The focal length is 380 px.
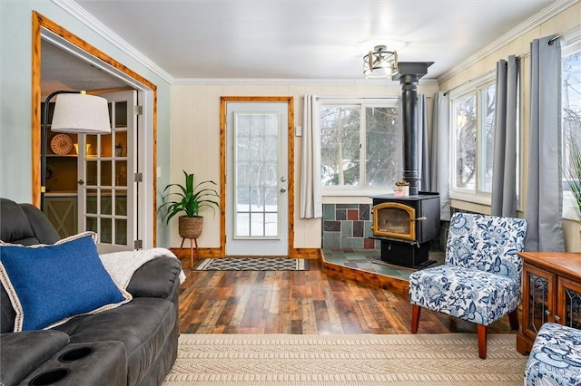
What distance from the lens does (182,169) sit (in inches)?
198

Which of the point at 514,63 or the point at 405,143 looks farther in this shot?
the point at 405,143

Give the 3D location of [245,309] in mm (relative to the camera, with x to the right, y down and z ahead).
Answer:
(-374, 970, 3143)

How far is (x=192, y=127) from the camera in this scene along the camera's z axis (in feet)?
16.5

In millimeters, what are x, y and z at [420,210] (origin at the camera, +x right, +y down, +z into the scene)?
(1310, 178, 3801)

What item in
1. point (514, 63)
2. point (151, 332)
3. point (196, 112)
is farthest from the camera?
point (196, 112)

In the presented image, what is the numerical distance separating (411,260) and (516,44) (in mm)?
2195

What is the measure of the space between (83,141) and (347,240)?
11.4 feet

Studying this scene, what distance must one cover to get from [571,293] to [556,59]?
1.69 m

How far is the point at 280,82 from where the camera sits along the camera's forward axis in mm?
4961

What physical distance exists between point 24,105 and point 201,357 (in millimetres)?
1874

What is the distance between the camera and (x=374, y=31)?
130 inches

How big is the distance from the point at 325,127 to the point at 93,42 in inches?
114

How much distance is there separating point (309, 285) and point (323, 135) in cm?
217

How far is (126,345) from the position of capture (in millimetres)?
1489

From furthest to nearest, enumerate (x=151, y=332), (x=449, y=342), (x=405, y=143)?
(x=405, y=143)
(x=449, y=342)
(x=151, y=332)

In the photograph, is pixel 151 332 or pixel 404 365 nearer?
pixel 151 332

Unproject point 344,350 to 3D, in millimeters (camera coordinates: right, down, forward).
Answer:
(343, 1000, 2398)

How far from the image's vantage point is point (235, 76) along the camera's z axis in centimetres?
483

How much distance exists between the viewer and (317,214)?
493 cm

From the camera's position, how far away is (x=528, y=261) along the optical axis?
2289 millimetres

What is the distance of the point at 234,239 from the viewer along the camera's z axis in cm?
505
